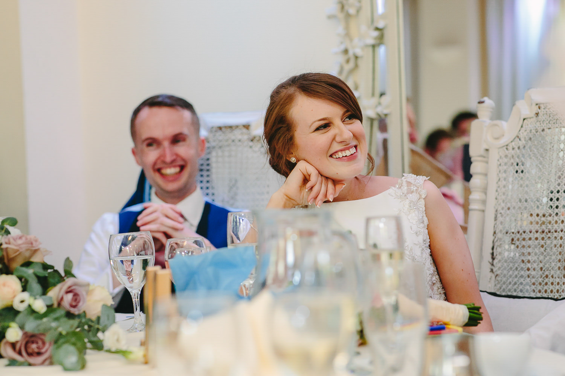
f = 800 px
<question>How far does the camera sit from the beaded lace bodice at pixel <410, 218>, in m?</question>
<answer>about 1.635 meters</answer>
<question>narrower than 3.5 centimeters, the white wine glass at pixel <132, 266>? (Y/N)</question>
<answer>N</answer>
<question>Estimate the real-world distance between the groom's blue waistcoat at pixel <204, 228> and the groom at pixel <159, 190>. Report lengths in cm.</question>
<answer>about 17.3 centimeters</answer>
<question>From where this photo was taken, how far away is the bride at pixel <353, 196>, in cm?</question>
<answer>about 170.0 centimeters</answer>
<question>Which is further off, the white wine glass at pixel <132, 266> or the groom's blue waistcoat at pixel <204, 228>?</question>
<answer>the groom's blue waistcoat</answer>
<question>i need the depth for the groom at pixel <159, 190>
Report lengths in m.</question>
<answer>about 2.215 meters</answer>
